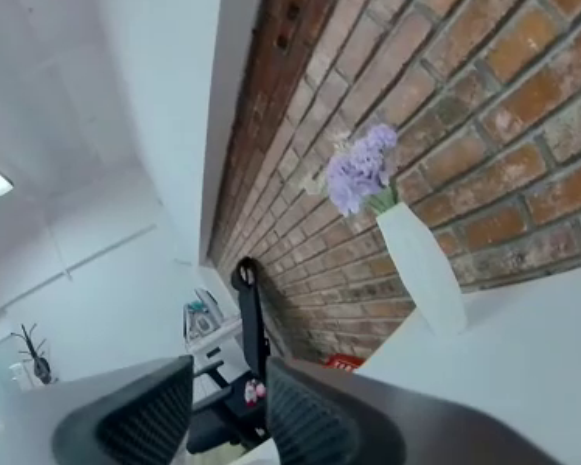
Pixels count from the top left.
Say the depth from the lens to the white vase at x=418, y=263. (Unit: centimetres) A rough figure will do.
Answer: Around 34 centimetres.
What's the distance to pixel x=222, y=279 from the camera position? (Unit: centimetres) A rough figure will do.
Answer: Around 248 centimetres.
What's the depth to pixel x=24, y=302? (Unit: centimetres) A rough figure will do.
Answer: Around 153 centimetres.
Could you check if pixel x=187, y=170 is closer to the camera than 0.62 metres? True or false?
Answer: False.
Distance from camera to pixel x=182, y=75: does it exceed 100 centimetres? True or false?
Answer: False.
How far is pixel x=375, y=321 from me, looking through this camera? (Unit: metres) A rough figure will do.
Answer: Around 0.68 metres.
